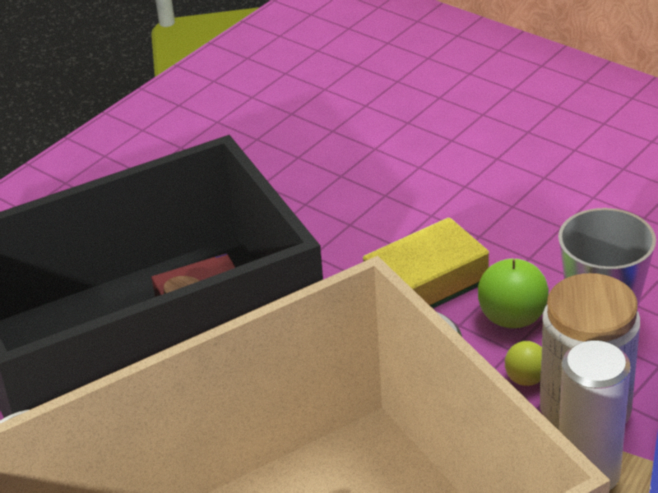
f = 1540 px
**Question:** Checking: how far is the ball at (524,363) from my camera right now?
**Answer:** 1.36 m

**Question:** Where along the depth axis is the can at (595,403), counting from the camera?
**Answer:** 1.21 m

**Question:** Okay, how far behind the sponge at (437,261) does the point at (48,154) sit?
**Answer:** 0.24 m

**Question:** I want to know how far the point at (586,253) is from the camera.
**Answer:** 1.44 m

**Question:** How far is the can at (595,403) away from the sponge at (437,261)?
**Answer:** 0.30 m

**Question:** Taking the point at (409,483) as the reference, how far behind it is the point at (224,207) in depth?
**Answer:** 0.24 m

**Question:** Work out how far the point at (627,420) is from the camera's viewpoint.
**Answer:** 1.33 m

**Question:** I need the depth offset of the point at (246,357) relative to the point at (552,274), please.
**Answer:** -0.26 m

